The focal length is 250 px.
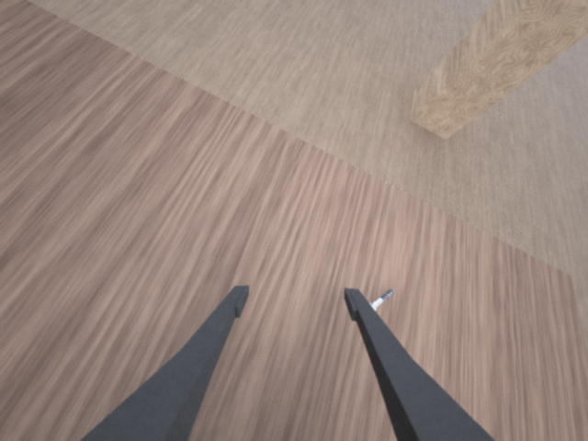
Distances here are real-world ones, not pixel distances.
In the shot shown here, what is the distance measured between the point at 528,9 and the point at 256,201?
116.7 cm

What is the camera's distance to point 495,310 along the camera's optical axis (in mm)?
207

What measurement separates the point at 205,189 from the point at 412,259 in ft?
0.54

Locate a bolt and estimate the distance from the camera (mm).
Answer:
(382, 299), 174 mm

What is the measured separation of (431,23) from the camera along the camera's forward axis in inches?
65.35

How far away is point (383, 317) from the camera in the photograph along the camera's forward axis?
17.4cm

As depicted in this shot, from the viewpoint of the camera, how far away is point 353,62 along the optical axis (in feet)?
4.13

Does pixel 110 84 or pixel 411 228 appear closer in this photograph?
pixel 110 84

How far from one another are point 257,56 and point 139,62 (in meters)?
1.06

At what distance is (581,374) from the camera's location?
0.21 metres

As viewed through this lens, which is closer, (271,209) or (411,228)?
(271,209)

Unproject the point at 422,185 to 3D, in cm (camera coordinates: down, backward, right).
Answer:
(-15.6, -110.8, 56.5)

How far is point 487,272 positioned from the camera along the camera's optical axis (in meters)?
0.22

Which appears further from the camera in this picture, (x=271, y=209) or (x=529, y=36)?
(x=529, y=36)

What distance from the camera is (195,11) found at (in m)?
1.05

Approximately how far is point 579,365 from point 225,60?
1217 mm

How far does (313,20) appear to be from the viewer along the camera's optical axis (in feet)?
4.19

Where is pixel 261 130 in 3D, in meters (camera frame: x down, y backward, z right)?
(-0.071, -0.197, -0.026)
